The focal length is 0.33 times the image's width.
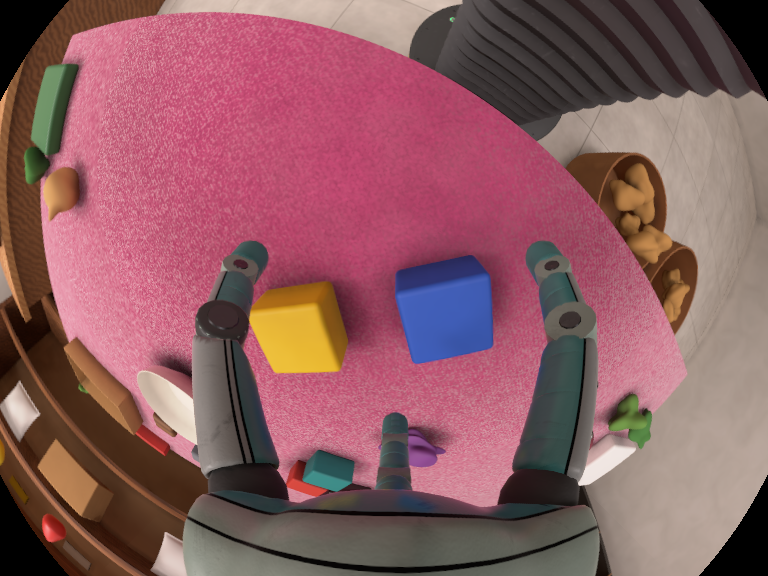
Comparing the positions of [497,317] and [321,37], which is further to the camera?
[497,317]

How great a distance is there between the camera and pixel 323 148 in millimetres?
227

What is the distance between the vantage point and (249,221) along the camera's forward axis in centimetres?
26.2

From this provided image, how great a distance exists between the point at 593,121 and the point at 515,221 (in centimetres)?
119.5

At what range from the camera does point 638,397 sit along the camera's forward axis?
1.305 feet

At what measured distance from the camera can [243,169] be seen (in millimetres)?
236

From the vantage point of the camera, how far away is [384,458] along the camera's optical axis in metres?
0.125

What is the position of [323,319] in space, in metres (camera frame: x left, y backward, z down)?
(0.059, -0.246, 0.031)

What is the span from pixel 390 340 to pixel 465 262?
0.458 feet

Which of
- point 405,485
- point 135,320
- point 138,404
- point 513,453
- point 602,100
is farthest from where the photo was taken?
point 138,404

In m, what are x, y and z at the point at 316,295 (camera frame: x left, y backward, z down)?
(0.068, -0.254, 0.008)

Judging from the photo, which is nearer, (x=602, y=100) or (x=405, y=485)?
(x=405, y=485)

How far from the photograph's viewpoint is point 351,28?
0.657 meters

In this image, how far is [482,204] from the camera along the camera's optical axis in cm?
24.4

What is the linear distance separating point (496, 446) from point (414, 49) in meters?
1.070

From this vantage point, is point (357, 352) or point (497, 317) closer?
point (497, 317)

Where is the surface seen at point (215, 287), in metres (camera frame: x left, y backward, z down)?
(0.060, -0.079, 0.000)

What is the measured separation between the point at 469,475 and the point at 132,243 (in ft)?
2.882

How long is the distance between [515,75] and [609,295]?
41.6cm

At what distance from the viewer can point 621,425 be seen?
1.148 ft

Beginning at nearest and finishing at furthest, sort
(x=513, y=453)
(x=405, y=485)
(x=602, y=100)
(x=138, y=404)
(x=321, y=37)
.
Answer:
(x=405, y=485) < (x=321, y=37) < (x=602, y=100) < (x=513, y=453) < (x=138, y=404)

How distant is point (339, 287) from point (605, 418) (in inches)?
28.21

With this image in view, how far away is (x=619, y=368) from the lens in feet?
1.133
